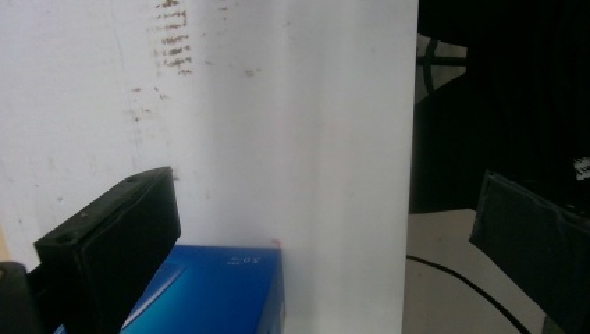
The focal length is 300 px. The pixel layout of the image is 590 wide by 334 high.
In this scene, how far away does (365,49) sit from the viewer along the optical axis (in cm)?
29.0

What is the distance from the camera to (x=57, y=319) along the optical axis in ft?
0.189

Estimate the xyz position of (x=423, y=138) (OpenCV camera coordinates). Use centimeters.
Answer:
(18.6, -4.2, 43.6)

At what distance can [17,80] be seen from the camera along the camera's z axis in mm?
334

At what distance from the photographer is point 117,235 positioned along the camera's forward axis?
66 mm

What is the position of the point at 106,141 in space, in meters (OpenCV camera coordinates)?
(-0.214, -0.030, 0.341)

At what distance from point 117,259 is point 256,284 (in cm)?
23.8

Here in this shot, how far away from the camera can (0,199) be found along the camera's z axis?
373 mm

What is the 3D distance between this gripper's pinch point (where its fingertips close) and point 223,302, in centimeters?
19.7

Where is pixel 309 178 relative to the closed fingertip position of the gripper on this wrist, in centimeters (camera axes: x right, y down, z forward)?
(0.6, 0.5, 21.3)

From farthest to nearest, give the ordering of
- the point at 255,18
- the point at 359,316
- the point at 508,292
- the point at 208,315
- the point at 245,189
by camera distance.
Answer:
the point at 508,292 > the point at 359,316 > the point at 245,189 > the point at 255,18 > the point at 208,315

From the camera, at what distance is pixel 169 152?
336mm

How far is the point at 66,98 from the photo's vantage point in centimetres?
33.3

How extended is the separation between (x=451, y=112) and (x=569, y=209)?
16.02 inches

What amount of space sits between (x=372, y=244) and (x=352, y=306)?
85 millimetres

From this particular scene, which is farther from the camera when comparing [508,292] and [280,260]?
[508,292]

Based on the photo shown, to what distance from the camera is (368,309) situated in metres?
0.357

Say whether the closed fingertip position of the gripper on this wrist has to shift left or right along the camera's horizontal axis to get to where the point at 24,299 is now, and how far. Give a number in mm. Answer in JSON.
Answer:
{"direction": "left", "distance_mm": 56}

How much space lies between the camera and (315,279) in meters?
0.355

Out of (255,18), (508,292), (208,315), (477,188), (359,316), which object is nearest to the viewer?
(208,315)

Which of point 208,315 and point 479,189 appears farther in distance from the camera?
point 479,189

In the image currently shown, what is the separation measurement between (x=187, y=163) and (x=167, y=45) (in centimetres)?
12.5

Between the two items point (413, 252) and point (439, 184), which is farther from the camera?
point (413, 252)

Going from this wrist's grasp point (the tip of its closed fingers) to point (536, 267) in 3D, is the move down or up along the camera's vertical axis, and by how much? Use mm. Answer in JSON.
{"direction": "down", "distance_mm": 17}

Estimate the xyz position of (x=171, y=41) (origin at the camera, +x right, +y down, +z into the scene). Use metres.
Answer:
(-0.126, -0.129, 0.307)

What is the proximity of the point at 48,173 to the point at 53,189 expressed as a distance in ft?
0.069

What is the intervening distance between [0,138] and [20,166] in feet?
0.122
